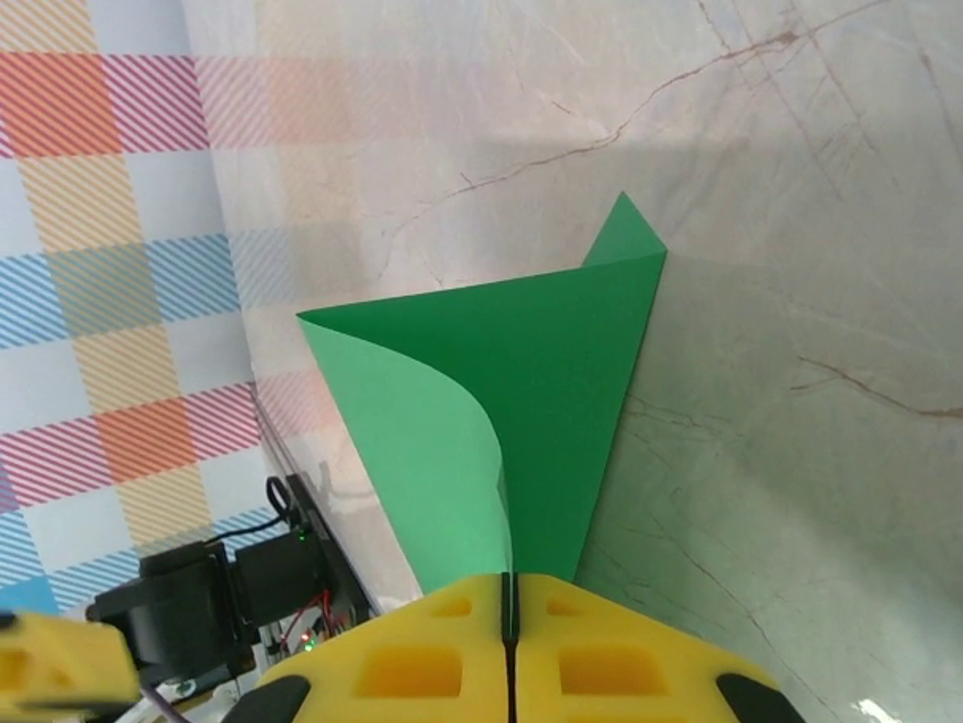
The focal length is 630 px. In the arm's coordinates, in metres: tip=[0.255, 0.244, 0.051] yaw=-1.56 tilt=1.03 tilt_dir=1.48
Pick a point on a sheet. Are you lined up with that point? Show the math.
Sheet: pixel (556, 404)
Where the gripper would land if lowered vertically: (720, 516)
Offset right in the picture ≈ -0.022 m
Offset up in the picture ≈ 0.020 m
Picture right, in the arm's axes = (cos(yaw), sin(yaw)) = (cos(-1.56), sin(-1.56)) = (0.011, -1.000)
Picture up, in the arm's axes = (-sin(yaw), cos(yaw)) = (1.000, 0.011)
Move = offset right × picture right + offset up × picture up = -0.022 × (0.011, -1.000) + 0.020 × (1.000, 0.011) = (0.020, 0.022) m
Target = tip + move = (0.255, 0.244) + (0.020, 0.022) = (0.275, 0.266) m
Length of the move = √(0.020² + 0.022²) = 0.030 m
Lined up (within 0.02 m)? 0.030 ≥ 0.02, so no
